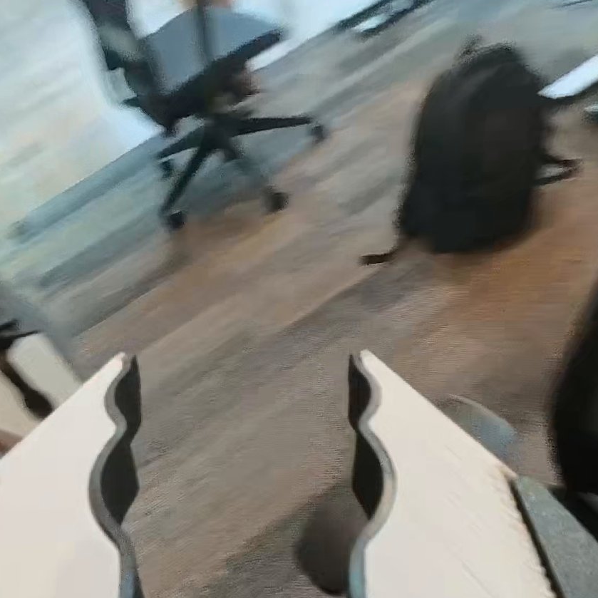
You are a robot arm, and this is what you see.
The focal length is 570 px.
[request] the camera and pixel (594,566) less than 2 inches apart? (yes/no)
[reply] No.
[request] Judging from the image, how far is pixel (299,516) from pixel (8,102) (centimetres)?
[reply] It comes to 337.7 centimetres.
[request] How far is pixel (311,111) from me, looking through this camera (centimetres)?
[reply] I'd estimate 248.5 centimetres.
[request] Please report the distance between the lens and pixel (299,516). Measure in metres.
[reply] 1.211 metres, roughly.
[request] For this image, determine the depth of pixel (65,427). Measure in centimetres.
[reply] About 10.0 centimetres from the camera.
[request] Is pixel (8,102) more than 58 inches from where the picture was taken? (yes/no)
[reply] Yes.
